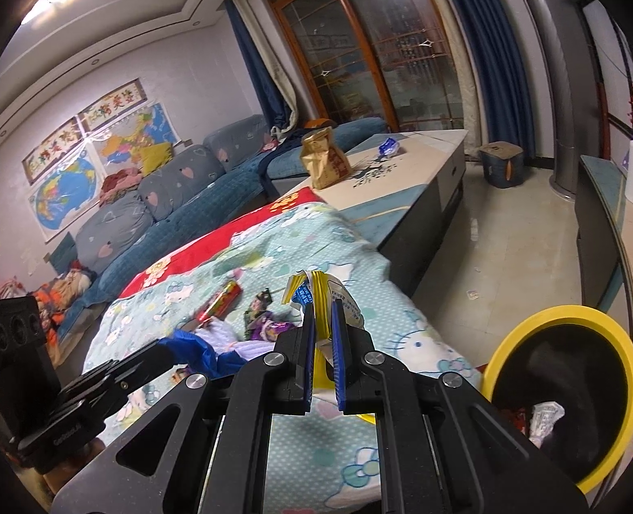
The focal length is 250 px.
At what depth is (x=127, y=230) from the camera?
77.31 inches

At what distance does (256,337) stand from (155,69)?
3.540 m

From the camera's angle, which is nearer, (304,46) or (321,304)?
(321,304)

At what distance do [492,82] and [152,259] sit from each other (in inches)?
112.34

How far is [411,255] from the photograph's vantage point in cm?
84.0

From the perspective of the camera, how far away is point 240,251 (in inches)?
19.20

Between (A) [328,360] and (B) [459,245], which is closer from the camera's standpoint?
(A) [328,360]

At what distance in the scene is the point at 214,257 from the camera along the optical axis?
577 mm

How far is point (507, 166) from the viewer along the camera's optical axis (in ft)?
3.790

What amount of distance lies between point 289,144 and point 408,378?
2411 millimetres

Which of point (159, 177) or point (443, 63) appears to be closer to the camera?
point (443, 63)

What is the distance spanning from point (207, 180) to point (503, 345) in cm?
282.9

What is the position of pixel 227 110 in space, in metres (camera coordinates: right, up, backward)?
(-1.209, 1.971, -2.809)

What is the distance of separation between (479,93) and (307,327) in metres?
1.979

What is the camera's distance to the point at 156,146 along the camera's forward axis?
227.7 centimetres

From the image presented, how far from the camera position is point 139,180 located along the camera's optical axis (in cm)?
213.5

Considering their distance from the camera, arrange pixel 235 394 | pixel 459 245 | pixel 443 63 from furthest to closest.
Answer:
pixel 443 63, pixel 459 245, pixel 235 394

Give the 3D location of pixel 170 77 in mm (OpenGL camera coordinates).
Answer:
(-1865, 2261, -2140)

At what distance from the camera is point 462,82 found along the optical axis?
3.973 feet

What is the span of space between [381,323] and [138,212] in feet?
8.681

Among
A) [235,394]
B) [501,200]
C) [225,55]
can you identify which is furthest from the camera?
[225,55]

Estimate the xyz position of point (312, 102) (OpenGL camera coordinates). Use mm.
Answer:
(-46, 1735, -2429)

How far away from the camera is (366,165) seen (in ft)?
3.779
